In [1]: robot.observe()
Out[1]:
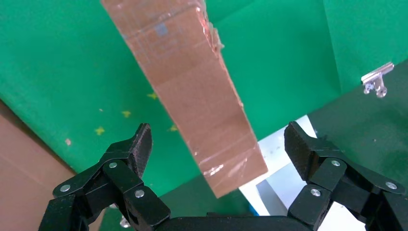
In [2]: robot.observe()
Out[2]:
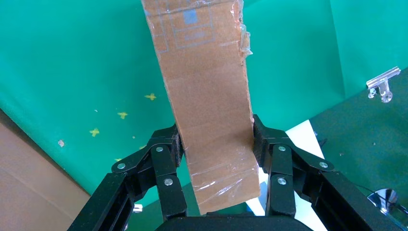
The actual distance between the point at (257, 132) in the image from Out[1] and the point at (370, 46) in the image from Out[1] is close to 30.8 cm.
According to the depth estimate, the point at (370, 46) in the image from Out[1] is 45.2 cm from the camera.
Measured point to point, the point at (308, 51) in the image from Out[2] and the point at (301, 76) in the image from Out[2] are 4.8 cm apart.
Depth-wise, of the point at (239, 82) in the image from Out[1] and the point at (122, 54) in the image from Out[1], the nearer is the point at (122, 54) in the image from Out[1].
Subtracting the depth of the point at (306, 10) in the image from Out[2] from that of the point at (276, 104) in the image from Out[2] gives 7.4 cm.
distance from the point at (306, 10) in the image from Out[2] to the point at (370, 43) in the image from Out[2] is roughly 18.0 cm
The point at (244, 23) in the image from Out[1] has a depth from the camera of 36.2 cm.
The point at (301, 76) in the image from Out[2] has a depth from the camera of 41.8 cm.
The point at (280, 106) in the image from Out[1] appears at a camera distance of 45.8 cm.
